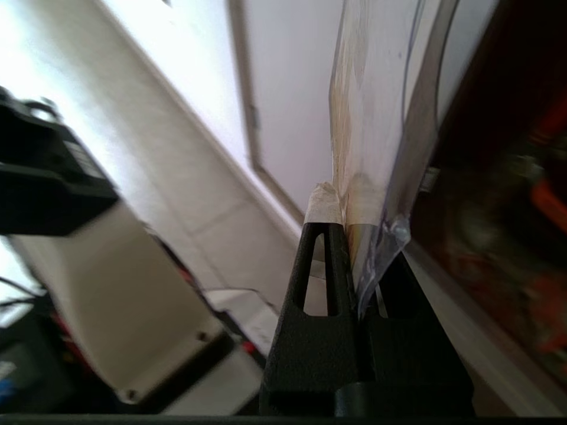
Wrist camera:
Operator: Compute the depth of the surface at <16, 395> in camera coordinates.
A. 80 cm
B. 40 cm
Robot: B
Operator: Calculate the distance from the surface at <179, 239> to the surface at <183, 205>.
A. 15 cm
B. 22 cm
C. 7 cm
D. 11 cm
Robot: A
Operator: Identify whichever of the surface at <183, 205> and the surface at <423, 229> lies farther from the camera.
A. the surface at <183, 205>
B. the surface at <423, 229>
Robot: A
Operator: Please report the distance between the lens and the surface at <198, 231>.
A. 105 cm
B. 155 cm
Robot: B
Operator: From this vantage point, how far off is the surface at <192, 228>?
A. 156 cm
B. 316 cm
C. 222 cm
Robot: A
